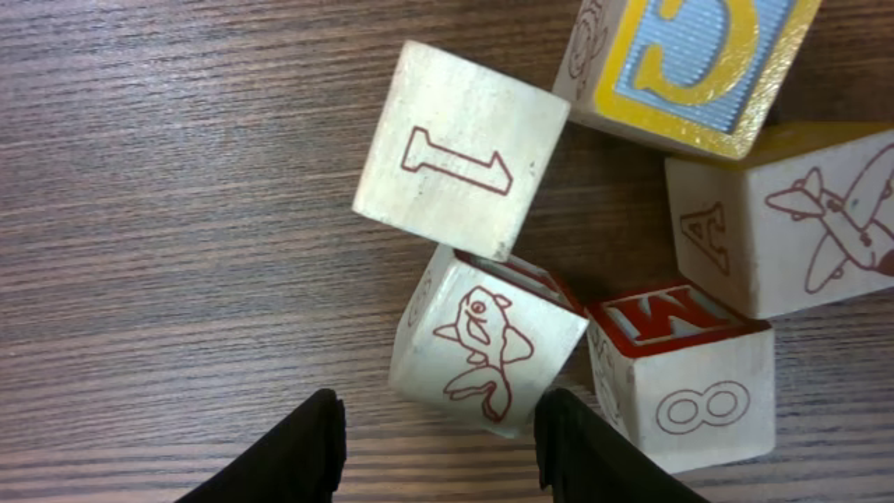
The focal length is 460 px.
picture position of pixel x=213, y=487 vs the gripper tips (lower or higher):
lower
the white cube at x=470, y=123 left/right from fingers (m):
right 0.004
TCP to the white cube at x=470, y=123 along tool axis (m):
0.006
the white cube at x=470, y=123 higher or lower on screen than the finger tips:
higher
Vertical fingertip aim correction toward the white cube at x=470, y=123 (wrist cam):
up
